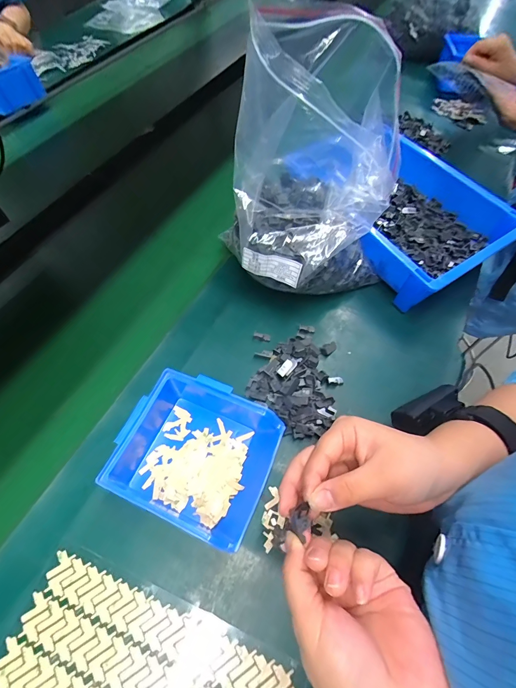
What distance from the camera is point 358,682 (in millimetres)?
171

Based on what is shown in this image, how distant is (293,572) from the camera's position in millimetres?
212

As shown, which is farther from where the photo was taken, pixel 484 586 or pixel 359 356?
pixel 359 356

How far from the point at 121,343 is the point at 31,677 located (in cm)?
41.0

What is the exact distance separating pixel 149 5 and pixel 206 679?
1541mm

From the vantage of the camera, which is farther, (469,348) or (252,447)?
(469,348)

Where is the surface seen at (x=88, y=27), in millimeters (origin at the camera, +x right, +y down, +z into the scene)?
(-525, -980, 1019)

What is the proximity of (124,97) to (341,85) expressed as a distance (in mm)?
674

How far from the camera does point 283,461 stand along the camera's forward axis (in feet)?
1.17

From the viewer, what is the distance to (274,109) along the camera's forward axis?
0.36 meters

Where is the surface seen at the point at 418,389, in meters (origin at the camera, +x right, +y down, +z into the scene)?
(0.198, 0.055, 0.404)

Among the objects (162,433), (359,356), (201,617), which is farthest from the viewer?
(359,356)

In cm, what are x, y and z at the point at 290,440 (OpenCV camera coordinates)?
(3.6, 10.7, 36.7)

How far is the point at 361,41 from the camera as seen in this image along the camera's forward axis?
1.000 ft

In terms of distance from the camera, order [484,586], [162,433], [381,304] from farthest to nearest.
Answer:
[381,304]
[162,433]
[484,586]

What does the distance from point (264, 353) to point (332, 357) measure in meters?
0.09

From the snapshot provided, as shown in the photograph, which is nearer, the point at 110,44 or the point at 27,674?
the point at 27,674

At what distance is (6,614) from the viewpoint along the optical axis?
0.29m

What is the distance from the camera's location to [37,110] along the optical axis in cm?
76.3

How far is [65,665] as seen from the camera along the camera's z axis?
27.3 cm

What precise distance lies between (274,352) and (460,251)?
32.0 centimetres

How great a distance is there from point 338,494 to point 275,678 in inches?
7.24

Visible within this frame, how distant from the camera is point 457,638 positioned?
180 mm
